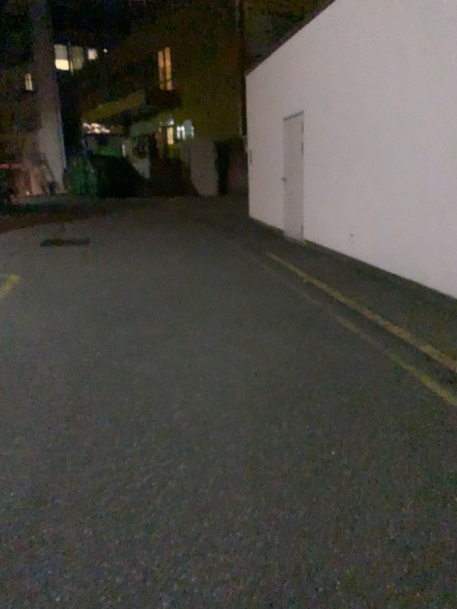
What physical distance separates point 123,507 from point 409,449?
142cm

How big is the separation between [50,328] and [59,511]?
2604 mm

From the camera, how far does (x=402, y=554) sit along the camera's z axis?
6.14 feet

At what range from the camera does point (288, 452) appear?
8.32 ft

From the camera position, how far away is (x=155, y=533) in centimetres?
199

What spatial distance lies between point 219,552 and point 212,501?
0.29 meters

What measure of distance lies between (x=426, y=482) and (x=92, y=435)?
5.49ft

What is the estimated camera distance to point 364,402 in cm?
307

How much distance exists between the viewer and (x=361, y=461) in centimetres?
245

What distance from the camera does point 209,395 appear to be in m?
3.18

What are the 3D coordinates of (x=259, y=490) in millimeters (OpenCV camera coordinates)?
(141, 847, 2240)

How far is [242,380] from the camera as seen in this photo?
133 inches

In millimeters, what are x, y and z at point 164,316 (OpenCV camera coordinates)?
(-590, 174, 4746)

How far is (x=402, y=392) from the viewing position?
3.19m

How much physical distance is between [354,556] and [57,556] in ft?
3.59

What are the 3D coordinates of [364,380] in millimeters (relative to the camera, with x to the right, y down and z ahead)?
(905, 549, 3367)

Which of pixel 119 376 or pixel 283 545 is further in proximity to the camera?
pixel 119 376

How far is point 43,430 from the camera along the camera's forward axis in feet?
9.10

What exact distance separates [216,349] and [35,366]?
133cm
